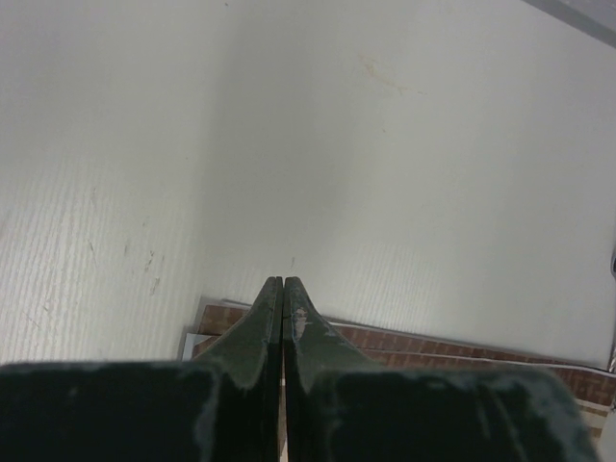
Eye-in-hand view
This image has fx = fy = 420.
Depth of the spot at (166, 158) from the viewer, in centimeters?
Looks like 24.4 centimeters.
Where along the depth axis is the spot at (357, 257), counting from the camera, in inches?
11.8 inches.
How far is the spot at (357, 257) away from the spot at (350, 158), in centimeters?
7.0 centimeters or so.
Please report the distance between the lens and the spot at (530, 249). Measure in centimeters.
The depth is 35.5 centimeters.
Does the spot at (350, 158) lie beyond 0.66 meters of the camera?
No.
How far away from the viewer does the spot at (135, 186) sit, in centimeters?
That's 24.0 centimeters.
